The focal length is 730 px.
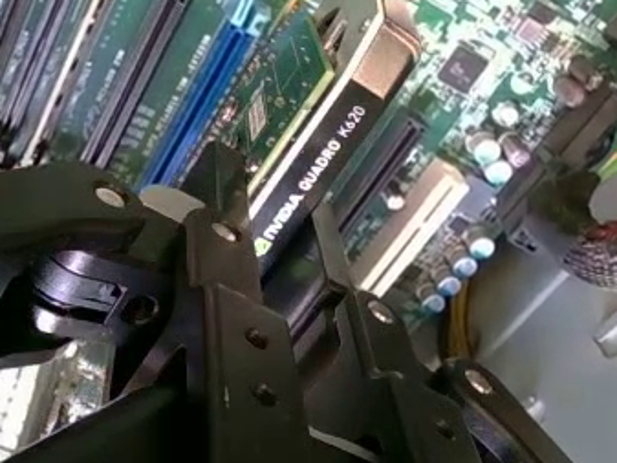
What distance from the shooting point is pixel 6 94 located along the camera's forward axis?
21.0 centimetres

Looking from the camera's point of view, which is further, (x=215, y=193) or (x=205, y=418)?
(x=215, y=193)

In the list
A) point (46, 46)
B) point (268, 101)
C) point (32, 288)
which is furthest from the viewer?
point (46, 46)

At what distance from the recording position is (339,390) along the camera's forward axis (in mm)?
110

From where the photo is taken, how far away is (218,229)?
11.7 centimetres

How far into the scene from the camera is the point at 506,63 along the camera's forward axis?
0.226 m

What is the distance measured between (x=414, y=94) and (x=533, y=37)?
37 mm

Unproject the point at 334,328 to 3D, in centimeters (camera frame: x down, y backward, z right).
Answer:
(1.7, -12.5, 0.4)

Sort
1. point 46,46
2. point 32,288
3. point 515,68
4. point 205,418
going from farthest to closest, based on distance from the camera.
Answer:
point 515,68
point 46,46
point 32,288
point 205,418

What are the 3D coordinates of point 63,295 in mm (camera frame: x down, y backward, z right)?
(9, -103, -36)

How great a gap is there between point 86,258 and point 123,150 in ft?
0.423

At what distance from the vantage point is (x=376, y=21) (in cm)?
13.4

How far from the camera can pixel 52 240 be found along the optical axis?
0.094 metres

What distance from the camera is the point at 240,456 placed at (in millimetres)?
71

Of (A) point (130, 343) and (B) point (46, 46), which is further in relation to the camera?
(B) point (46, 46)

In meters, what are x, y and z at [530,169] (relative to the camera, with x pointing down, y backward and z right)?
(-0.020, -0.237, 0.069)

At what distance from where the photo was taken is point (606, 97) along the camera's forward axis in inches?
8.71

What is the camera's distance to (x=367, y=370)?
108mm

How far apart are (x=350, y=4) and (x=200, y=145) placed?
0.293 ft

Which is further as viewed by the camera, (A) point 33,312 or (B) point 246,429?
(A) point 33,312

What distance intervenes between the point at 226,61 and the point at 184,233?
0.110 meters

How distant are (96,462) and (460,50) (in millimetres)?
182
